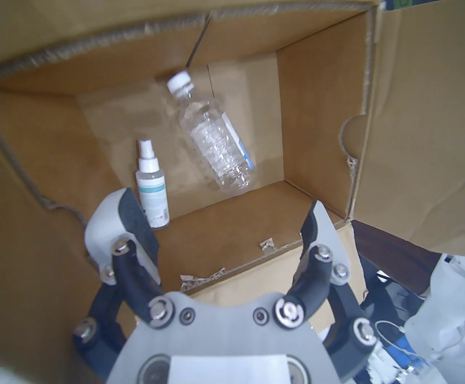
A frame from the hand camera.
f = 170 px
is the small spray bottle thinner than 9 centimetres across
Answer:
Yes
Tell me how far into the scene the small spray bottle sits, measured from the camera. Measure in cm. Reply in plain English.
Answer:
Approximately 24.8 centimetres.
